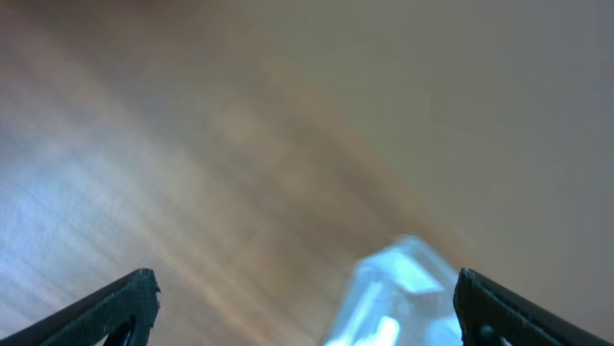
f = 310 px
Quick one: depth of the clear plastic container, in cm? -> 49.0 centimetres
